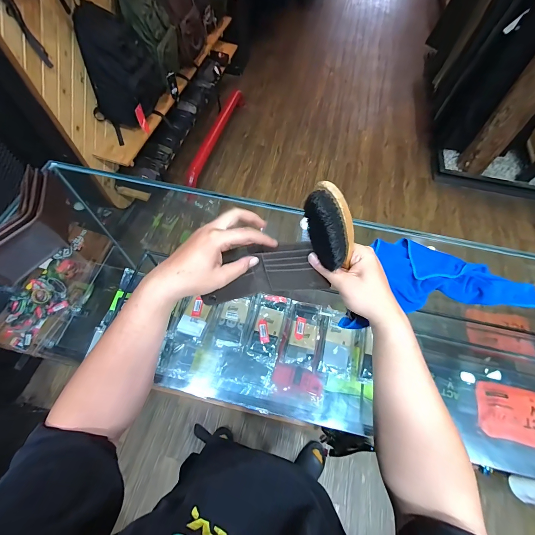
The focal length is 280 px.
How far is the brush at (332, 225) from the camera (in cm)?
35.5
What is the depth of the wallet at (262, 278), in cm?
45.1
